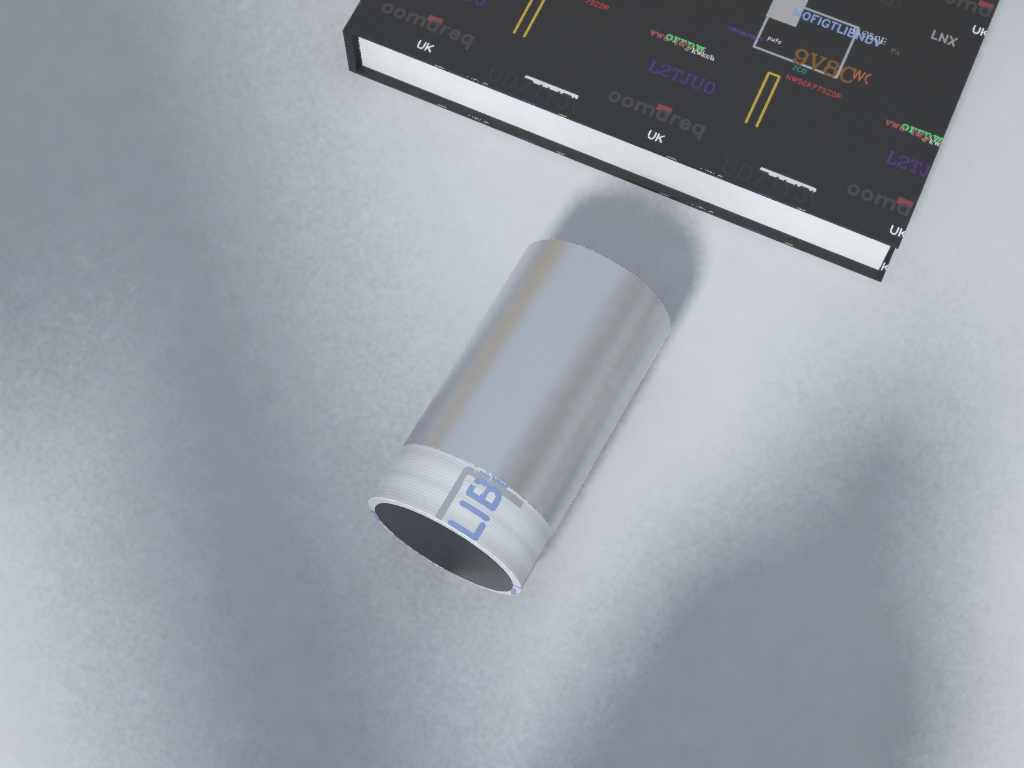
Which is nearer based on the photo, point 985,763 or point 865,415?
point 985,763

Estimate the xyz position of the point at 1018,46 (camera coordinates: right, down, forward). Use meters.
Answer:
(0.115, -0.076, 0.352)

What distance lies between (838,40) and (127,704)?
200 millimetres

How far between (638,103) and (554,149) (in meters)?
0.023

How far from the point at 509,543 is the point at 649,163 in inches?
3.82

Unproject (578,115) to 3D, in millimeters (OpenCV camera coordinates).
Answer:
(14, -56, 326)

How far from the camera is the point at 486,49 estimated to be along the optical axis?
33.2 centimetres

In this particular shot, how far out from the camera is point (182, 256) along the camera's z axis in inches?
13.04

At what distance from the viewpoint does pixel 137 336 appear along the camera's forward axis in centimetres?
32.4

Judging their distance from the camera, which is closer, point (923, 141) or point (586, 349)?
point (586, 349)

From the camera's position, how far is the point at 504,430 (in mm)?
281

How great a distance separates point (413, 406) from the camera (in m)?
0.318

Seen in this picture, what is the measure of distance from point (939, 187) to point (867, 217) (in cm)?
3.1

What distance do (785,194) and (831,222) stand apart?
0.036 ft

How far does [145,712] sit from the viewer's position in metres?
0.295

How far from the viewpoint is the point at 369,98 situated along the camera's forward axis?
34.6 centimetres

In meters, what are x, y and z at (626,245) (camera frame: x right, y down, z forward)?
(0.024, -0.030, 0.333)

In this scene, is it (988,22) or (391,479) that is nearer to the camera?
(391,479)

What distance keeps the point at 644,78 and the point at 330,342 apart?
8.7 cm

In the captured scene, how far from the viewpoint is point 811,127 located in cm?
32.5

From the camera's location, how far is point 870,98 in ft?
1.075
